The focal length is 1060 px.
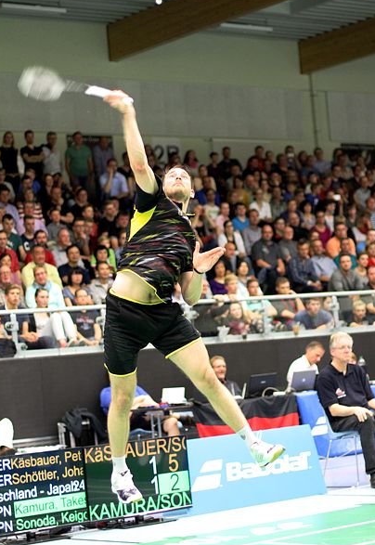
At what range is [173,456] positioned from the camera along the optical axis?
11.4 metres

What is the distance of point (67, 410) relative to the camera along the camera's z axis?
1444 centimetres

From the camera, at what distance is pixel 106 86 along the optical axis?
23.5 m

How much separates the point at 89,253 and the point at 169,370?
3.01 m

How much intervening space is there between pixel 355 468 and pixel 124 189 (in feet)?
25.3

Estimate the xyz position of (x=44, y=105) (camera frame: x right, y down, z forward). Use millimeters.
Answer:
(-3036, -3538, 22415)

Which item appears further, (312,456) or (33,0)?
(33,0)

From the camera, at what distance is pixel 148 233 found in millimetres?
6480

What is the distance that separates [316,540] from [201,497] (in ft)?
6.78

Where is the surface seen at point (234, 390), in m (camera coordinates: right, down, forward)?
(0.65, 1.64, 14.73)

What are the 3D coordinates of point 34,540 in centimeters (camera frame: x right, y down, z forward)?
(-154, 270, 1065)

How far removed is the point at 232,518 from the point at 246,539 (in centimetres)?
120

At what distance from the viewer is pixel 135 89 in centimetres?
2388

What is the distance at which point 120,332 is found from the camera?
648 centimetres

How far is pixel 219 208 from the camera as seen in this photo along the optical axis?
20.3 metres

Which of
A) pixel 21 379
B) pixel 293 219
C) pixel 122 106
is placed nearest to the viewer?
pixel 122 106

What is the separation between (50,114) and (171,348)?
55.3 ft

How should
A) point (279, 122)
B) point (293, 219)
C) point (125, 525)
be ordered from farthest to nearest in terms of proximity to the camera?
point (279, 122) → point (293, 219) → point (125, 525)

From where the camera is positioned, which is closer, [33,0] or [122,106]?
[122,106]

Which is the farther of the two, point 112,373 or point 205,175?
point 205,175

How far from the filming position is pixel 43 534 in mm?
10967

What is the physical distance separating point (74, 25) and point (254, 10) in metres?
4.62

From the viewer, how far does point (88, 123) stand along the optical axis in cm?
2314
